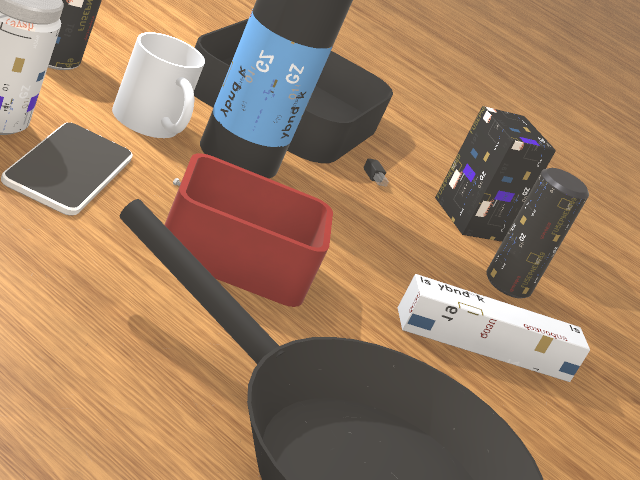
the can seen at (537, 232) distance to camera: 122.3 centimeters.
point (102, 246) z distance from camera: 103.4 centimeters.
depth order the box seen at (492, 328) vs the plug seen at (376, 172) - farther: The plug.
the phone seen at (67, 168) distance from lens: 110.4 centimeters.
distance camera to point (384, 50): 177.8 centimeters.
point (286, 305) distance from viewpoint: 107.1 centimeters.
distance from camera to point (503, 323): 111.8 centimeters.
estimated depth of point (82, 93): 126.4 centimeters.
